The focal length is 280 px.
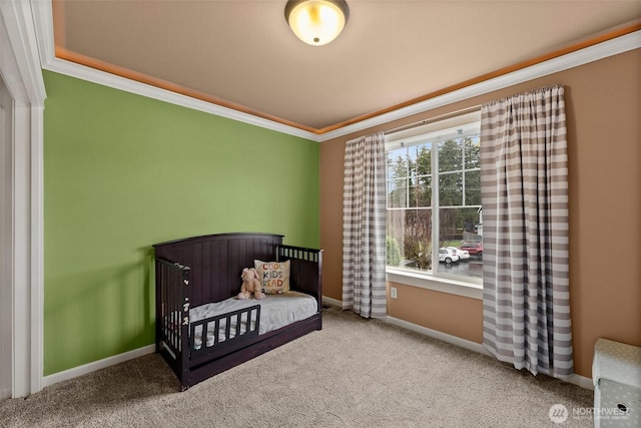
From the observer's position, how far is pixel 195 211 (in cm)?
279

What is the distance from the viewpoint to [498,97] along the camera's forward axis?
2438 mm

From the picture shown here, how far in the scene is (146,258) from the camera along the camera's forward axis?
248 centimetres

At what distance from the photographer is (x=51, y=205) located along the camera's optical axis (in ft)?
6.68

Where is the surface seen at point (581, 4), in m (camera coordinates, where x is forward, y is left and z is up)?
(1.58, -1.46, 1.17)

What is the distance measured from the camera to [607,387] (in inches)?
59.5

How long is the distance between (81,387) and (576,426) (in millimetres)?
3206

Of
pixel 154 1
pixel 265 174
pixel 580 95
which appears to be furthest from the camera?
pixel 265 174

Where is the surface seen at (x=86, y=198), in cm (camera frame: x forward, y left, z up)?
(218, 181, 12)

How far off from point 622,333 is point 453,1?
7.76 feet

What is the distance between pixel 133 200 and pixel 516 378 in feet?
11.0

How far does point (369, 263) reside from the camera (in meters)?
3.29

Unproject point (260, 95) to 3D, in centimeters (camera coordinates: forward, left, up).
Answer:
(275, 58, 115)

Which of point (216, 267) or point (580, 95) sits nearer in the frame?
point (580, 95)

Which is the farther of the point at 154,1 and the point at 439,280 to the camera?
the point at 439,280

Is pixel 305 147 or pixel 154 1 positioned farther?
pixel 305 147

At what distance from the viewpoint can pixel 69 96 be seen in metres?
2.11

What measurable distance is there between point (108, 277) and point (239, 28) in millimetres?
2125

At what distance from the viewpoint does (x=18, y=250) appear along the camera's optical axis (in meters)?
1.87

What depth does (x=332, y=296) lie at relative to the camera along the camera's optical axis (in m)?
3.89

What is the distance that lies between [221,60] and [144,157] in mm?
1094

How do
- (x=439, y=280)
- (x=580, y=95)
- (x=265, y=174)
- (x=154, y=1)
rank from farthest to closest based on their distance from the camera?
(x=265, y=174), (x=439, y=280), (x=580, y=95), (x=154, y=1)

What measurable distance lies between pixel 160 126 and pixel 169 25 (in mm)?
1055
